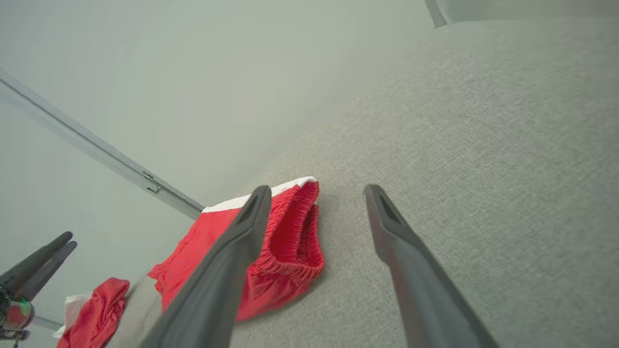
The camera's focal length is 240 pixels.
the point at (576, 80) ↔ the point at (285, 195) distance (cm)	24.0
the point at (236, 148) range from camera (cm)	74.0
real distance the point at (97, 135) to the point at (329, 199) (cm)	74.9
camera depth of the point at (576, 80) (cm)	16.8
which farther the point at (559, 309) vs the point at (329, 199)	point at (329, 199)
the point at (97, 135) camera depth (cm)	65.4
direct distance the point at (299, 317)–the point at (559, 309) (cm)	16.0
